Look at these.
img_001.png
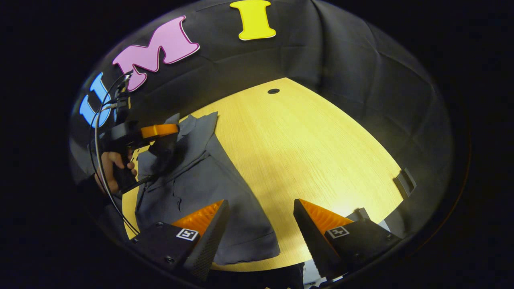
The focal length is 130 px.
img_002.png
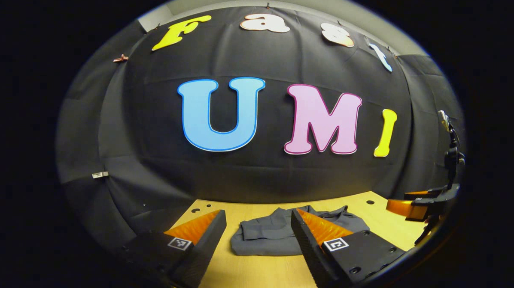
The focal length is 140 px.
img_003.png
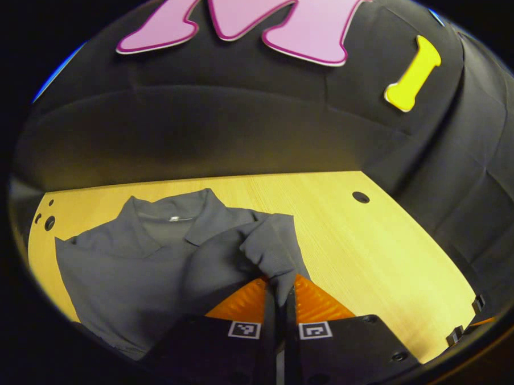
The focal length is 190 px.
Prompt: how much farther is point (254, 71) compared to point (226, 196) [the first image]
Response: 9.9 inches

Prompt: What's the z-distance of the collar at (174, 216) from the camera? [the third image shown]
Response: 12.6 inches

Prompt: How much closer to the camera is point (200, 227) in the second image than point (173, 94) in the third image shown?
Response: 4.8 inches

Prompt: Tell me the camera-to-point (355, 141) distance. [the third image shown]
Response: 15.7 inches

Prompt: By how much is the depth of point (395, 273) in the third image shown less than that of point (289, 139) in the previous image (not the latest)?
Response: 11.2 inches

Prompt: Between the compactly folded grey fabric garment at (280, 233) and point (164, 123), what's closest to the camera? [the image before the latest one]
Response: the compactly folded grey fabric garment at (280, 233)

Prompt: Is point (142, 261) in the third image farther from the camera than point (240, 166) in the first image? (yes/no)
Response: no

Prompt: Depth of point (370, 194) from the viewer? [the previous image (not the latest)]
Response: 23.2 inches

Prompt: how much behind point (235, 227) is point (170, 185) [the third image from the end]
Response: 4.3 inches

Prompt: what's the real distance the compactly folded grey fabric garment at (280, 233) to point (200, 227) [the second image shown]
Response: 17.5 inches

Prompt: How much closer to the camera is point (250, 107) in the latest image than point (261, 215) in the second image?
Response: 10.4 inches

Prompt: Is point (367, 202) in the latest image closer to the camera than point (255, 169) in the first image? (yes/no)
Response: no

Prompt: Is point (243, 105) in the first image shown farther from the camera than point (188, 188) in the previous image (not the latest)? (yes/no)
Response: no

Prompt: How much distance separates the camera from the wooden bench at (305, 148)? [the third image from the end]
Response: 11.5 inches

